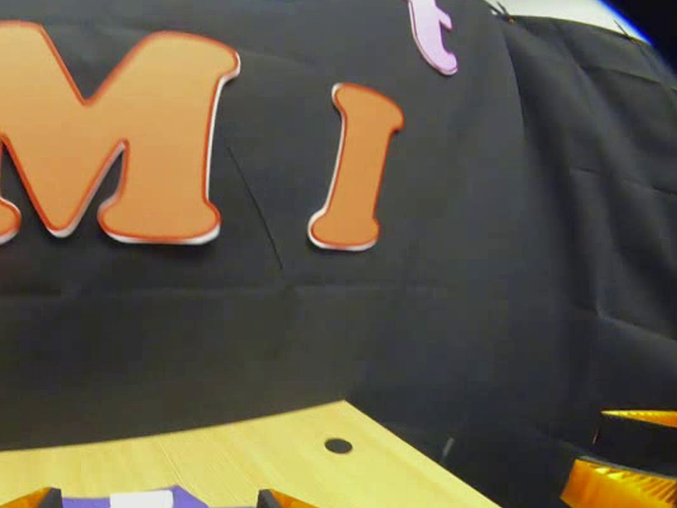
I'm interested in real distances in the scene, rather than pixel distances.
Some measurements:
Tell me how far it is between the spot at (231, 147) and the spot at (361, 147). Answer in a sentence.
distance from the spot at (231, 147) to the spot at (361, 147) is roughly 230 mm
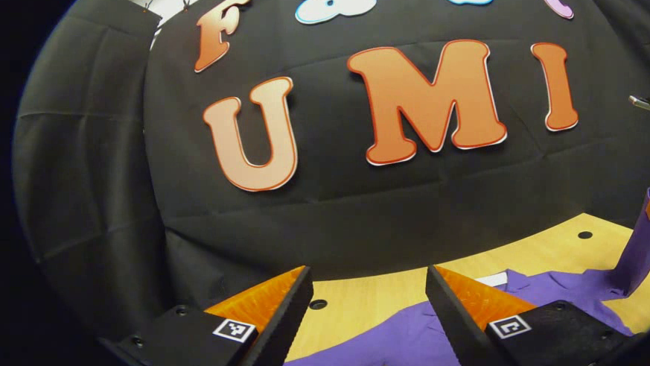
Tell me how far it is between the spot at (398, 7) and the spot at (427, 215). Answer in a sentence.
distance from the spot at (398, 7) to the spot at (427, 215) is roughly 694 mm
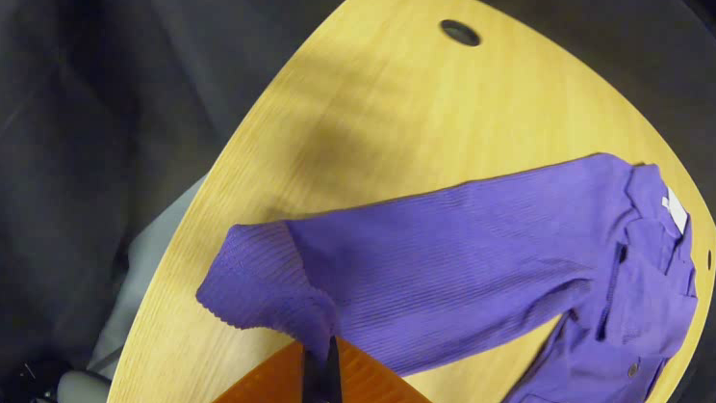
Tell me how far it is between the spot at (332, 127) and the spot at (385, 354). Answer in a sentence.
distance from the spot at (332, 127) to the spot at (385, 354) is roughly 206 mm
